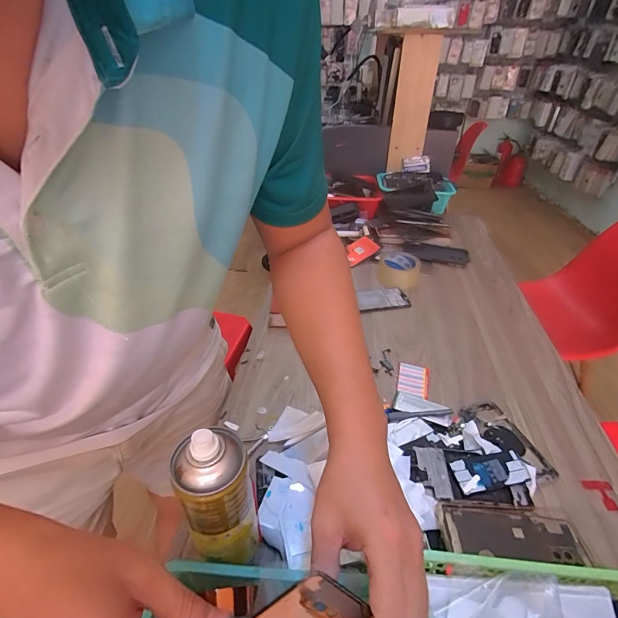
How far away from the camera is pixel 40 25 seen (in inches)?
6.52

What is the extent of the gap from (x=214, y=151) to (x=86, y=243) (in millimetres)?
102

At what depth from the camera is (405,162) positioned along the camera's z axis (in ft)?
3.98

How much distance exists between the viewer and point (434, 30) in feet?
3.32

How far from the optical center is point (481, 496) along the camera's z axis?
18.68 inches

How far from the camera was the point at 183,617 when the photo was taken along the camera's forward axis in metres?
0.26

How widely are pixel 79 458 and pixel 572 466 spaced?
660 millimetres

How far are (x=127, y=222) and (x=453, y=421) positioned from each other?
1.767ft

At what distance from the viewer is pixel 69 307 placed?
0.845 ft

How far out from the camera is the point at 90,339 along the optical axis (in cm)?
28.4

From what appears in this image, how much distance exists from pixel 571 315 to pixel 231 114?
5.009ft

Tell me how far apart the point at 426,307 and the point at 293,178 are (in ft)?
1.90

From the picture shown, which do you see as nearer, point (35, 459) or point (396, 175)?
point (35, 459)

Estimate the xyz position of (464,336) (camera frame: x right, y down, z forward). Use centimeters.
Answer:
(31.7, 5.7, 76.7)

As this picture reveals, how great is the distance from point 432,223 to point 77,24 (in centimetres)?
99.4

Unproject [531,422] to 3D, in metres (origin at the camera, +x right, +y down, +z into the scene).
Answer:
(0.351, 0.180, 0.593)

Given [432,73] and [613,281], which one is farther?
[613,281]

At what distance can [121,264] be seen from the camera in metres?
0.26

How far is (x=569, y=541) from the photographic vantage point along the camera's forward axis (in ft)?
1.44

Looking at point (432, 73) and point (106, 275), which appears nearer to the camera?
point (106, 275)

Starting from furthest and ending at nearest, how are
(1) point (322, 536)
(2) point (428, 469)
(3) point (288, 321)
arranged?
(2) point (428, 469)
(3) point (288, 321)
(1) point (322, 536)

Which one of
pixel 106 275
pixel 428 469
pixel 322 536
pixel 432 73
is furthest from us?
pixel 432 73

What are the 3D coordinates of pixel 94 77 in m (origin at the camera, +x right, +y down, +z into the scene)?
(-0.099, -0.107, 0.173)
